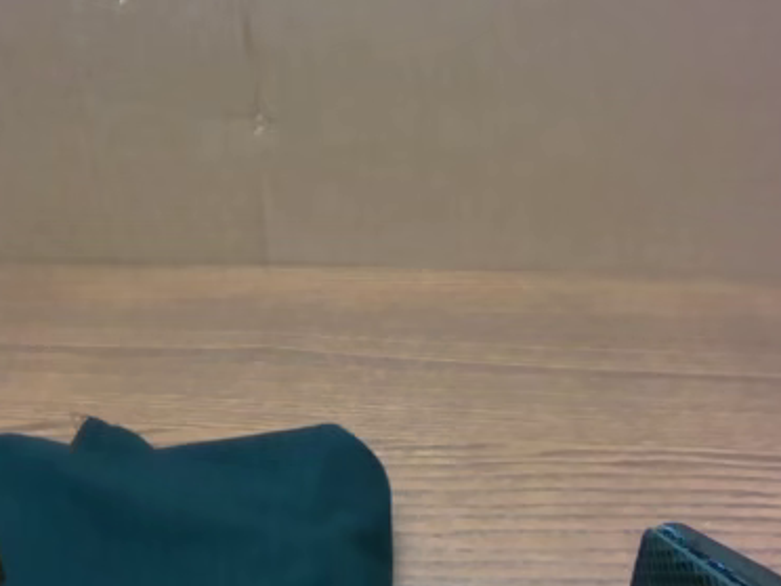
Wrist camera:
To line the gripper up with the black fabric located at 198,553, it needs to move five centimetres left.
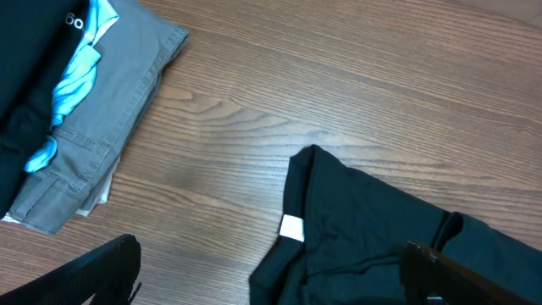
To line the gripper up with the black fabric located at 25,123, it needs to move twenty-two centimetres left.
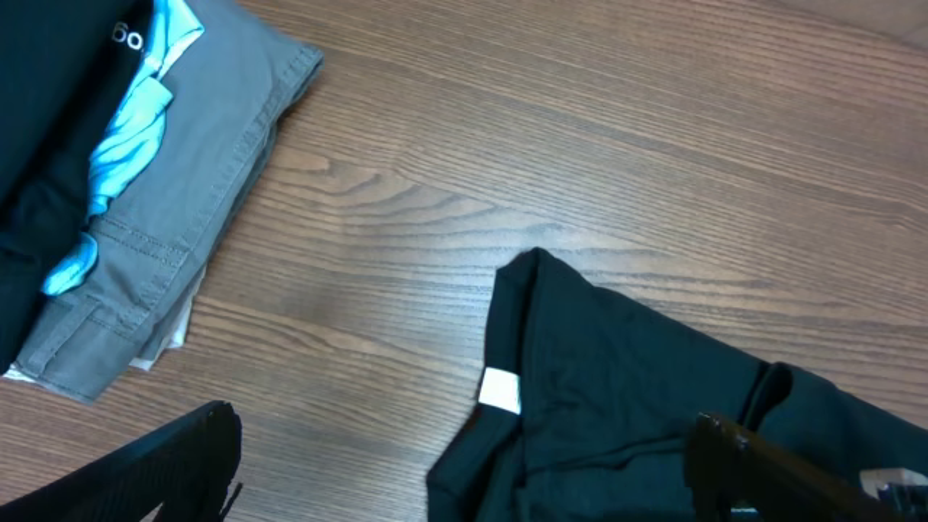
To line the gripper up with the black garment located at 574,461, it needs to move eight centimetres right.
